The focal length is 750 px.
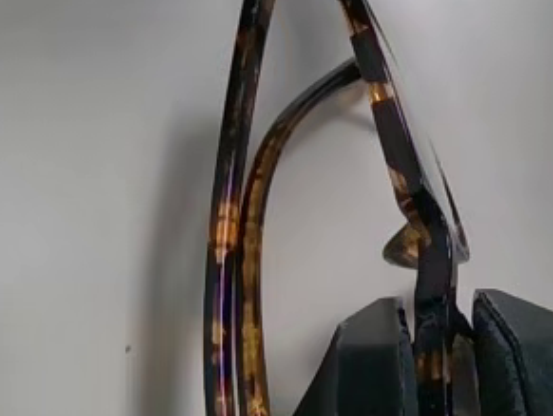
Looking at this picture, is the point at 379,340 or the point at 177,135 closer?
the point at 379,340

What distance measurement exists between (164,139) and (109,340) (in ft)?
0.14

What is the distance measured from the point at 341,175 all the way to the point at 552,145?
43 mm

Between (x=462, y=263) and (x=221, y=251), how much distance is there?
0.04 m

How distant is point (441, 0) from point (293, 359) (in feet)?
0.30

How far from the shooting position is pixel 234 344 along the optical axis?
0.12 meters

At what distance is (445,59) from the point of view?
6.21 inches

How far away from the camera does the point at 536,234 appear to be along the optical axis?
5.23 inches

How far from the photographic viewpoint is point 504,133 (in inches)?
5.78

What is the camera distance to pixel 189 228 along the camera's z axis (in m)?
0.14

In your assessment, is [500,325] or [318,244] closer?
[500,325]

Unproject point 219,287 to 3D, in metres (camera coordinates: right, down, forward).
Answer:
(-0.009, 0.013, 0.120)

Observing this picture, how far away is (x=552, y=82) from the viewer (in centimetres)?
15.5

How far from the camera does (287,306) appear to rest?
0.410ft

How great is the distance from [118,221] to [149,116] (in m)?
0.02

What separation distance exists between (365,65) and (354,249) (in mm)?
31

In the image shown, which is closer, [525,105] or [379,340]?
[379,340]

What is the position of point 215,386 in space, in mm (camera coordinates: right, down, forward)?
(-9, 27, 113)

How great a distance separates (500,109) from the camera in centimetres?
15.0

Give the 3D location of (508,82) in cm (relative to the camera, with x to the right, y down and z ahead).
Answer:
(4.9, -2.6, 15.5)

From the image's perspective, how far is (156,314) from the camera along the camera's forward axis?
0.416 feet
